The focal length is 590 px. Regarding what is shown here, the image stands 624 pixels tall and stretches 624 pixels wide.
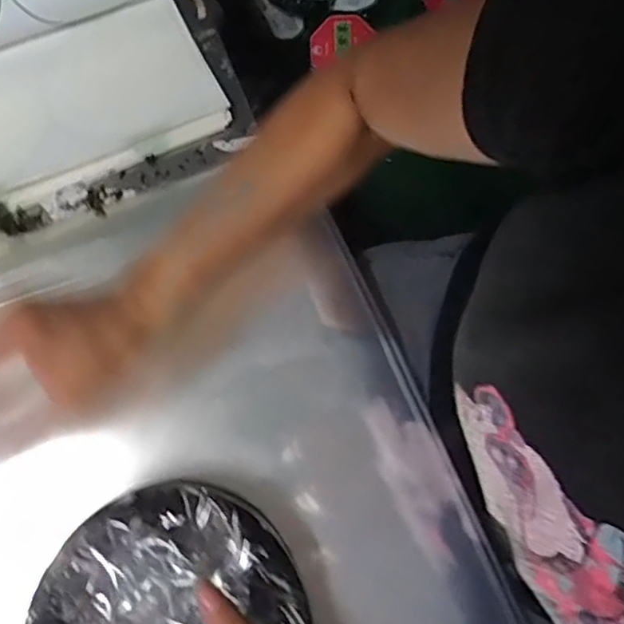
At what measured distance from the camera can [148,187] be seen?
0.542 m

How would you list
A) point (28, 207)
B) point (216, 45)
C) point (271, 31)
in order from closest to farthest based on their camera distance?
point (28, 207)
point (216, 45)
point (271, 31)

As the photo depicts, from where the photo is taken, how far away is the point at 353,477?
0.598 m

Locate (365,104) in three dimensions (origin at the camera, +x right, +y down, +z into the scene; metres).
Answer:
(0.032, -0.131, 0.360)

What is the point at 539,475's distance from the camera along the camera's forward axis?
324 millimetres

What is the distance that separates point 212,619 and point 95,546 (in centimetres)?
8.8

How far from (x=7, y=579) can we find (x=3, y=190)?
332 millimetres

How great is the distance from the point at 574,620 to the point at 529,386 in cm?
13.5

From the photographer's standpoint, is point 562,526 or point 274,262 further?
point 274,262

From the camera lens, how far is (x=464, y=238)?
611mm

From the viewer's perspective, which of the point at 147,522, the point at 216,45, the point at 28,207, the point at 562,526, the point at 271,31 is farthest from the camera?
the point at 271,31

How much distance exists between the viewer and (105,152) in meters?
0.533

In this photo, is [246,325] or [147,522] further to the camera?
[246,325]

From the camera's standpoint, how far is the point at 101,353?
0.327 metres

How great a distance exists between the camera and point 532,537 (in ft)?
1.146

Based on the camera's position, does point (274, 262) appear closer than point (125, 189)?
No

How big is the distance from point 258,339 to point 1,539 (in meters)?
0.284

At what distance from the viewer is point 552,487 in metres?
0.314

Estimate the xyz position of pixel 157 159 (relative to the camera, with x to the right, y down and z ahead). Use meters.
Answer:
(-0.152, -0.151, 0.545)

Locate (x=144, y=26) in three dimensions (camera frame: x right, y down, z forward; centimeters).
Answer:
(-16.9, -29.1, 54.4)

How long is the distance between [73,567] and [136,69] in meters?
0.430

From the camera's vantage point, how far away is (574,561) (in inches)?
13.06

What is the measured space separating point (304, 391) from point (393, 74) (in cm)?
35.1
